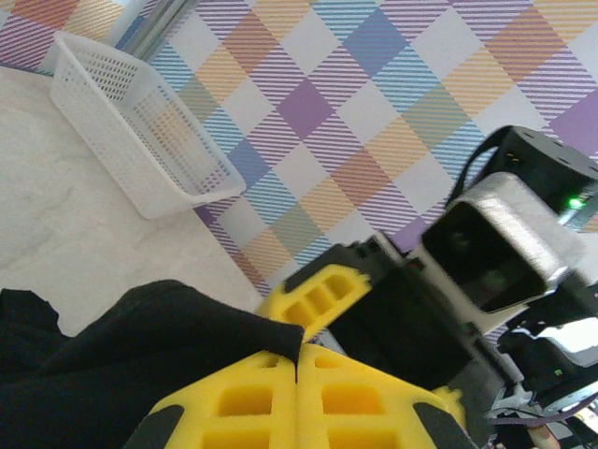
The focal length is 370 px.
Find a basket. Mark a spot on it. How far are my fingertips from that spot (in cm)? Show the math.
Where the fingertips would meet: pixel (296, 364), depth: about 9.3 cm
Basket: pixel (161, 149), depth: about 78.6 cm
Ahead = object depth - fingertip depth = 78.6 - 9.3 = 69.3 cm
Right of the fingertips: about -28.6 cm
Down from the fingertips: about -20.0 cm
Distance = sqrt(ahead^2 + right^2 + down^2) = sqrt(69.3^2 + (-28.6)^2 + (-20.0)^2) = 77.6 cm
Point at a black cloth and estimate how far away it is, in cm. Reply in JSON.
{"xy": [79, 392], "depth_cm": 10.1}
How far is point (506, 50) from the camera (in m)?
0.617
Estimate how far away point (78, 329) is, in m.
0.407
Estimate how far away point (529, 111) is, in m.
0.628
